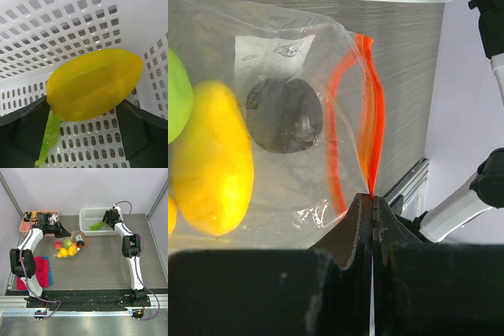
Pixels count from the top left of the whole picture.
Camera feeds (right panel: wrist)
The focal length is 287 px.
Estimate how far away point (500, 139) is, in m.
0.798
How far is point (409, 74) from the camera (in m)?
0.630
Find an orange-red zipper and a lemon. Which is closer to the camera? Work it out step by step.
Orange-red zipper: at (375, 142), depth ≈ 17.6 cm
Lemon: at (213, 169), depth ≈ 23.7 cm
Comparison: 17.6 < 23.7
Closer: orange-red zipper
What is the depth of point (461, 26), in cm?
72.5
